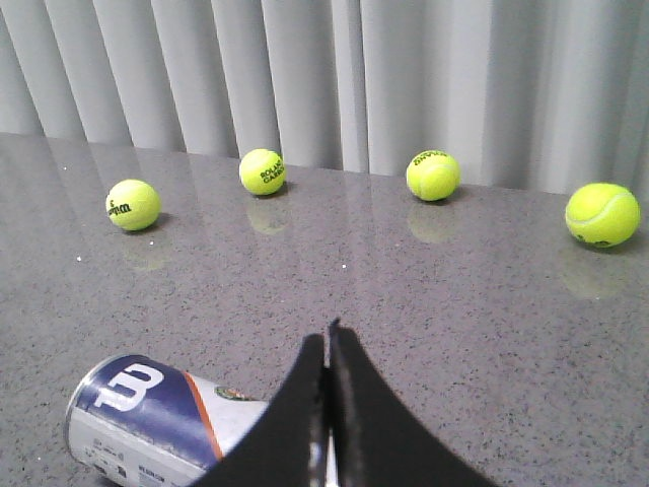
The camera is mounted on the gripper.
To reach the Wilson ball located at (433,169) from the image centre, should the gripper move towards or away from the image's left edge? away from
Which border of the image, right or left, is nearer to the Wilson ball? right
